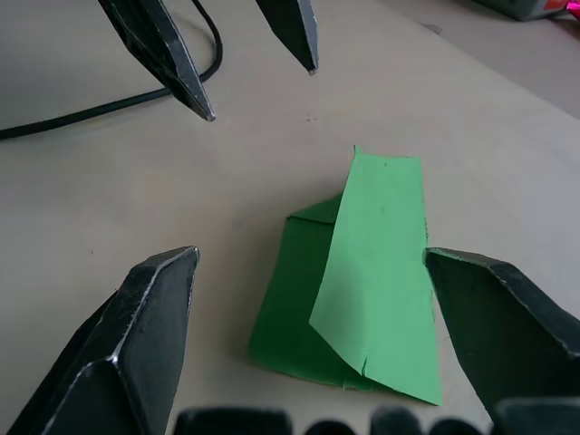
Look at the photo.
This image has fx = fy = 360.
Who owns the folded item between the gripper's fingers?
Can't tell from the photo.
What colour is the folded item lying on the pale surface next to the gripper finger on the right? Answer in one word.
Green
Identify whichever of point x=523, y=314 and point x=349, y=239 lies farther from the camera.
The farther one is point x=349, y=239.
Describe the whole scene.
A folded piece of green paper or card lies on a plain, pale surface, with dark, worn gripper fingers around it. A black cable runs across the upper left, and part of a grey and red object shows at the top right corner.
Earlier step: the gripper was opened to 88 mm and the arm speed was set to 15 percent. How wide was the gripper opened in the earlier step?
The gripper was opened to 88 mm.
